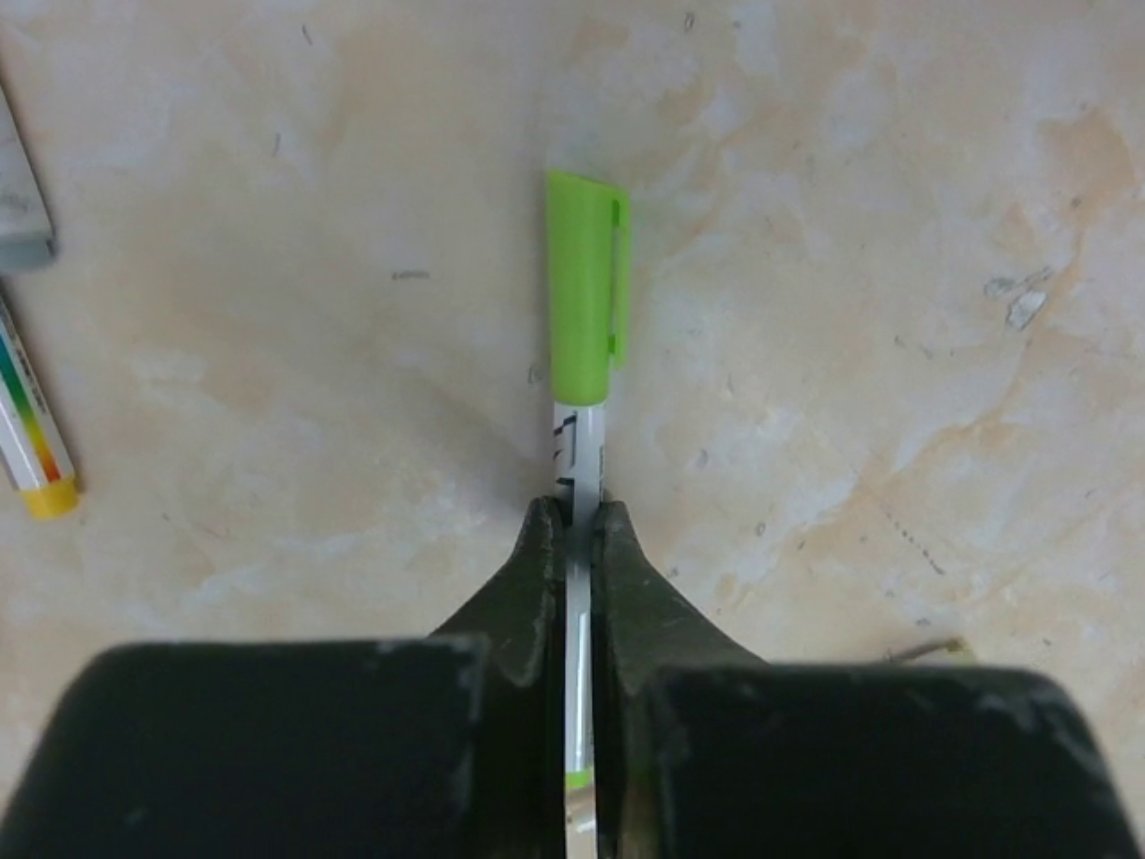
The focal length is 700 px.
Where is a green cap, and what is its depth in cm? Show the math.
Location: (585, 213)
Edges: (588, 179), (588, 405)
Size in pixels = 405 - 179 = 226 px
Actual size ~ 4.2 cm
Depth = focal length * actual size / size in pixels = 700 * 4.2 / 226 = 13.0 cm
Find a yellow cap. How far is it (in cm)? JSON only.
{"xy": [49, 501], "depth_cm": 14.4}
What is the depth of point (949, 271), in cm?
13.3
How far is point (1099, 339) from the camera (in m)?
0.137
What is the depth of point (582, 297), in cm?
12.8
